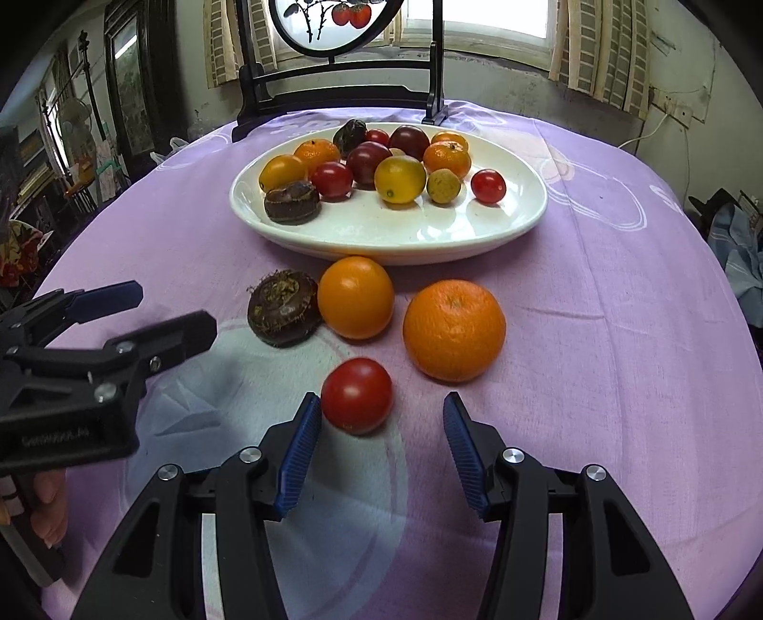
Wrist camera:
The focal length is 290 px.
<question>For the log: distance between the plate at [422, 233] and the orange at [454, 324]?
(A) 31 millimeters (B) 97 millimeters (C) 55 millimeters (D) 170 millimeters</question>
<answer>B</answer>
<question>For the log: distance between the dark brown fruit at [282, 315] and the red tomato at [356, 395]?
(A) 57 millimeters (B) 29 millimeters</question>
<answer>A</answer>
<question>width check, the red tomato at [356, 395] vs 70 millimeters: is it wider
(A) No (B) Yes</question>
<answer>A</answer>
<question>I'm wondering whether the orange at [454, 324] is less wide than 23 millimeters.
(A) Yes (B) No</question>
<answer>B</answer>
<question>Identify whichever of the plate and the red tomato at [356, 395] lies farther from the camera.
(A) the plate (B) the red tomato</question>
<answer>A</answer>
